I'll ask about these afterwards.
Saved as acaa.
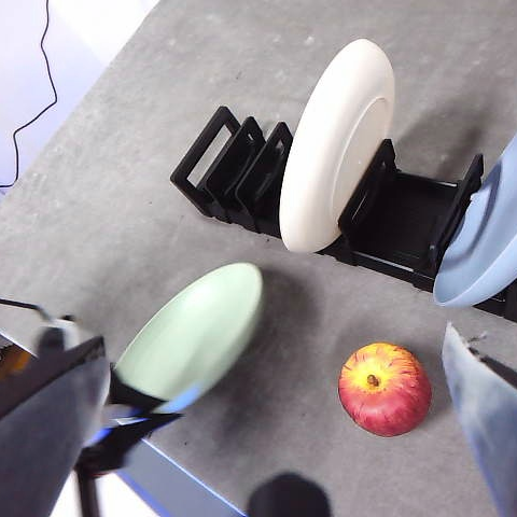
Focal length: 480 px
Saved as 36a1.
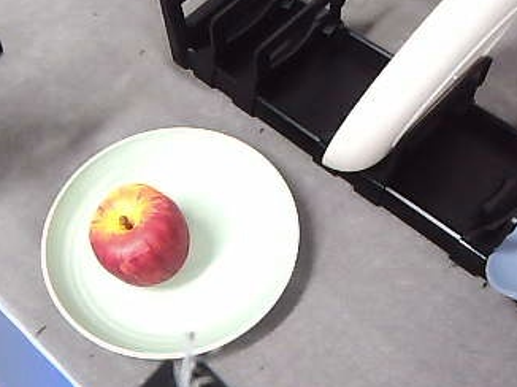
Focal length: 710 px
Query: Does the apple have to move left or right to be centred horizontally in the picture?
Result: Right
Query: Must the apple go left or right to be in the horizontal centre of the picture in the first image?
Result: Left
